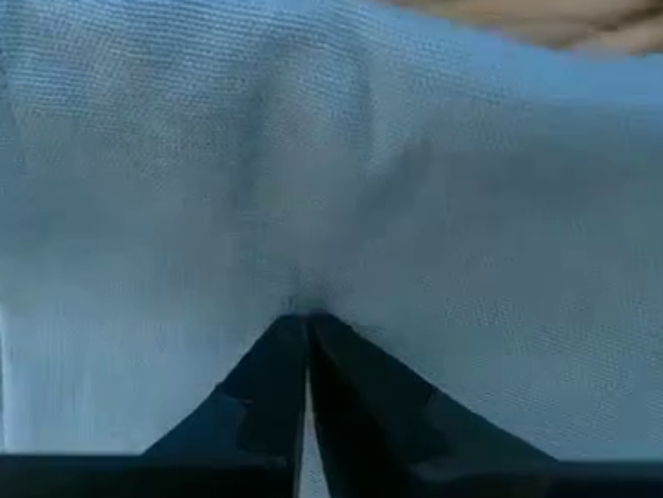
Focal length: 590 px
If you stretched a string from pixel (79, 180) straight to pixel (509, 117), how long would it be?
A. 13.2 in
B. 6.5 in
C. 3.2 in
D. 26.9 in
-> C
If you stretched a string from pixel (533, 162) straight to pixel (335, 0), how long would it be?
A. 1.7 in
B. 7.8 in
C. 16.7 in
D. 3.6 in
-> A
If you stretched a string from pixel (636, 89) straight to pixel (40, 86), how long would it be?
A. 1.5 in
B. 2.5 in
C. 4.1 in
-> C
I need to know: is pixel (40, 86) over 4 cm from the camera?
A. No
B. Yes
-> B
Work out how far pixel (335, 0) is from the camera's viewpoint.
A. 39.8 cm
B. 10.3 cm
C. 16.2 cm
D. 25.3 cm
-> B
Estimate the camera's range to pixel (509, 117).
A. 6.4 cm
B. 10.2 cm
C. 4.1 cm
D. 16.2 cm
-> B
